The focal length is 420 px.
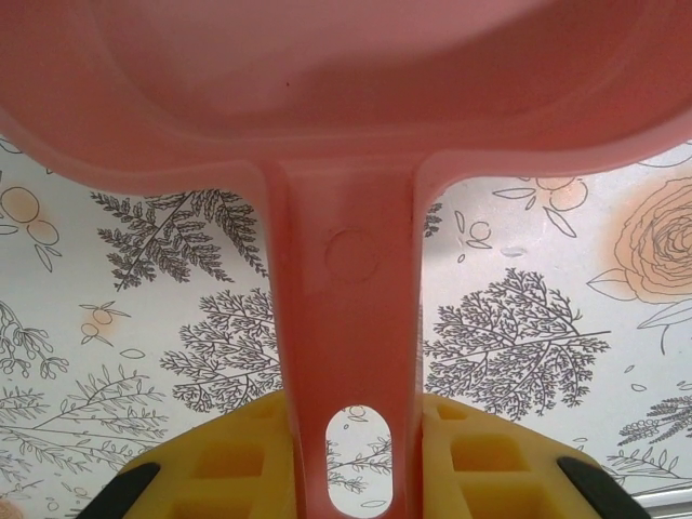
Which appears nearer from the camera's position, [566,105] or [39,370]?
[566,105]

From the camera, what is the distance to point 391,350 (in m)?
0.07

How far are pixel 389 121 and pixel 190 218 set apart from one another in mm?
66

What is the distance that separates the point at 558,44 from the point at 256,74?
6.7 cm

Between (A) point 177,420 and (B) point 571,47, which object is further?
(A) point 177,420

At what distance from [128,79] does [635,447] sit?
203mm

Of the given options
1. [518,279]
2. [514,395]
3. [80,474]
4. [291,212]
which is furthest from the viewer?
[80,474]

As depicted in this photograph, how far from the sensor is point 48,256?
0.14 m

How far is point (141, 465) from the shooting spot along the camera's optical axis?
0.06 meters

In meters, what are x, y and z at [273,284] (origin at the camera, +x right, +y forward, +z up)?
(-0.013, 0.070, -0.004)

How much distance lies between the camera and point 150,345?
15.1 centimetres

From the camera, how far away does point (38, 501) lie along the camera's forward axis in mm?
206

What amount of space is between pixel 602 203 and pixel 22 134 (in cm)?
13.1

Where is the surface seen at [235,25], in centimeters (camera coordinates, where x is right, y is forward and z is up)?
(-2.6, 9.6, 5.4)

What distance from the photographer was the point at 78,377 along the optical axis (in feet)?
0.53

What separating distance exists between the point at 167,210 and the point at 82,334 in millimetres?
65

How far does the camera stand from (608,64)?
8.4 cm

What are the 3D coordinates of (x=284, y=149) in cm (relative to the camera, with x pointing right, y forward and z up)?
(-1.5, 9.8, 2.6)

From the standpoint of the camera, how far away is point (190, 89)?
10.0cm

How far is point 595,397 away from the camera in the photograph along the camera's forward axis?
0.478 feet

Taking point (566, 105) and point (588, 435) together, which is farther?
point (588, 435)

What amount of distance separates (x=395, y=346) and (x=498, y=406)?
0.10m

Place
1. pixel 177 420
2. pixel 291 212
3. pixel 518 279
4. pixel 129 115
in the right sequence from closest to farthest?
pixel 291 212 → pixel 129 115 → pixel 518 279 → pixel 177 420
